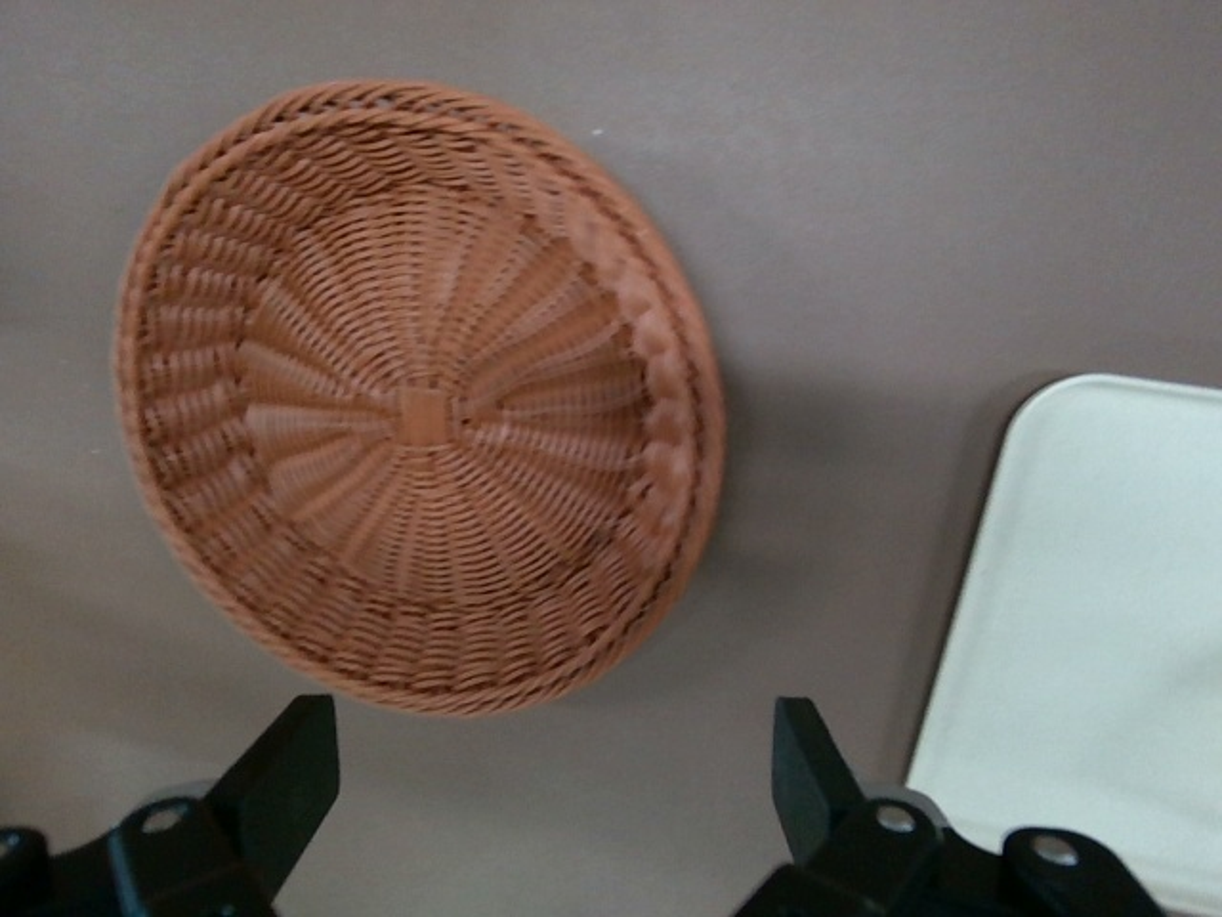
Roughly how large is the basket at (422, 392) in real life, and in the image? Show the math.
Physical size ≈ 28.8 cm
Edges: (420, 85), (420, 711)
Apparent size = 711 − 85 = 626 px
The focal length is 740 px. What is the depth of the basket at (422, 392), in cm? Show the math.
Depth = focal length × physical size / apparent size = 740 × 28.8 / 626 = 34.0 cm
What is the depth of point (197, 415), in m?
0.377
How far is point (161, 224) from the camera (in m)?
0.322
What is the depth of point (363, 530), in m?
0.399
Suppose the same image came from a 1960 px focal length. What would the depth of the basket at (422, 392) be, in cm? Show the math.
Depth = focal length × physical size / apparent size = 1960 × 28.8 / 626 = 90.2 cm
